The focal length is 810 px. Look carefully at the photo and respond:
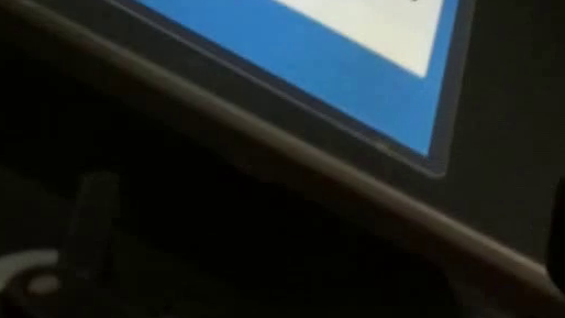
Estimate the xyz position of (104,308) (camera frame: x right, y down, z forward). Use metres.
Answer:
(-0.023, 0.019, 0.102)

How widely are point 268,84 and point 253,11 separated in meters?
0.035

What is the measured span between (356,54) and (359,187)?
0.190 ft

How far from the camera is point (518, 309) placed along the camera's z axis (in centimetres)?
26.1

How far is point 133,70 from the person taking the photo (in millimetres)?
240

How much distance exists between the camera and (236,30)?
10.49 inches

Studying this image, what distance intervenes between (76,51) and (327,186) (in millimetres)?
87

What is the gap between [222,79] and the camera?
0.815ft

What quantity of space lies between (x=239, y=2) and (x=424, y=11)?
8.4 cm

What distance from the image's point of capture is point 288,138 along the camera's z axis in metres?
0.245

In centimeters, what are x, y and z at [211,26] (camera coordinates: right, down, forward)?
(-2.3, -4.3, 26.2)

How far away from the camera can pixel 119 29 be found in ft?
0.799

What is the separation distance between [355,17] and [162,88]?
3.62 inches

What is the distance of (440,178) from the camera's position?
0.857ft

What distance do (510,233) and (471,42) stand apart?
0.303 ft

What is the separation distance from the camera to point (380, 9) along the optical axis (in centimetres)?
31.1

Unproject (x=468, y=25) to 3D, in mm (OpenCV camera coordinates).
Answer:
(73, -53, 328)

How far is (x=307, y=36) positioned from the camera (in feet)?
0.917
